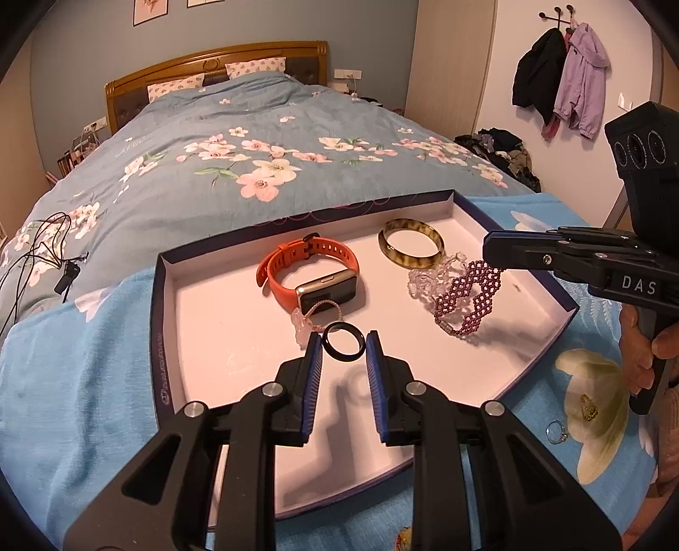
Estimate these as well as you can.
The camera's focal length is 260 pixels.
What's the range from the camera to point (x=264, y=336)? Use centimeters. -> 16.1 cm
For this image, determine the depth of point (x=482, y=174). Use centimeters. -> 62.5 cm
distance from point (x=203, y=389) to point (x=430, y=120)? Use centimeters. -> 249.0 cm
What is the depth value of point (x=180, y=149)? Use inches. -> 19.7 in
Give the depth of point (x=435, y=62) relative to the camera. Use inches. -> 62.6 in
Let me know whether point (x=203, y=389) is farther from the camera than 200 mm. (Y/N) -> N
